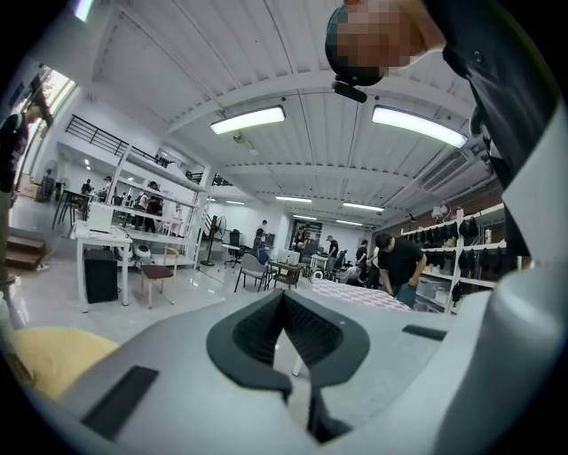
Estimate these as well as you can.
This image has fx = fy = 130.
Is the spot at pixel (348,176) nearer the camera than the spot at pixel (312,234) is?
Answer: yes
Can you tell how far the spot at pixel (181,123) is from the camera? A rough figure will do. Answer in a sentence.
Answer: The camera depth at the spot at pixel (181,123) is 1.8 m.
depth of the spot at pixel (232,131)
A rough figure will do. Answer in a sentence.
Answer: The estimated depth of the spot at pixel (232,131) from the camera is 2.2 m.
